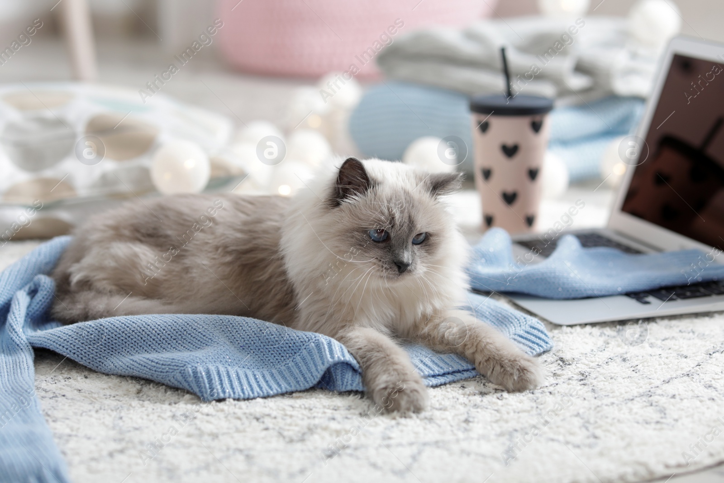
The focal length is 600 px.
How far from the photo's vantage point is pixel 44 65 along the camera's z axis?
15.3 ft

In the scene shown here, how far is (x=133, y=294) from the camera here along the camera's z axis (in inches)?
55.2

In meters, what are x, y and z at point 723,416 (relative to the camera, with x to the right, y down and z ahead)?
(0.64, 0.31, 1.07)

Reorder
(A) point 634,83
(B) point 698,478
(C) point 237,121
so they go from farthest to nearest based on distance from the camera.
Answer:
1. (C) point 237,121
2. (A) point 634,83
3. (B) point 698,478

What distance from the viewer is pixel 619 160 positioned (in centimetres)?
231

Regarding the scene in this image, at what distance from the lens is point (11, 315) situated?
129 cm

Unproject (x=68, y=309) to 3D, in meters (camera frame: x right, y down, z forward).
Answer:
(-0.66, 0.15, 1.36)

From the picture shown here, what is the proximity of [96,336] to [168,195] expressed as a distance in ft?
1.56

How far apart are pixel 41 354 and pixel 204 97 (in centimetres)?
309

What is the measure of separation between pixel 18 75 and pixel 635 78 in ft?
13.0

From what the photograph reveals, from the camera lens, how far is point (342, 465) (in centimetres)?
94

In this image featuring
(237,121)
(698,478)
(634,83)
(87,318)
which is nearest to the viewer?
(698,478)

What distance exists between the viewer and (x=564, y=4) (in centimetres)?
302

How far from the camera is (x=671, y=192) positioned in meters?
1.70

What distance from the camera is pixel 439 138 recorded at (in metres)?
2.58

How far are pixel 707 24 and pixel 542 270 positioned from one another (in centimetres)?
218

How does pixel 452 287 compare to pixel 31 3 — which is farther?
pixel 31 3

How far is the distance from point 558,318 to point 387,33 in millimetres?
2904

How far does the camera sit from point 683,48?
5.62 ft

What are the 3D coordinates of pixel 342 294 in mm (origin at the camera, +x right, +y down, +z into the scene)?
(-41, 111, 1265)

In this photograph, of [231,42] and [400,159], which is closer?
[400,159]

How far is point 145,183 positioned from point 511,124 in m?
1.25

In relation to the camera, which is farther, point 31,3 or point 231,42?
point 31,3
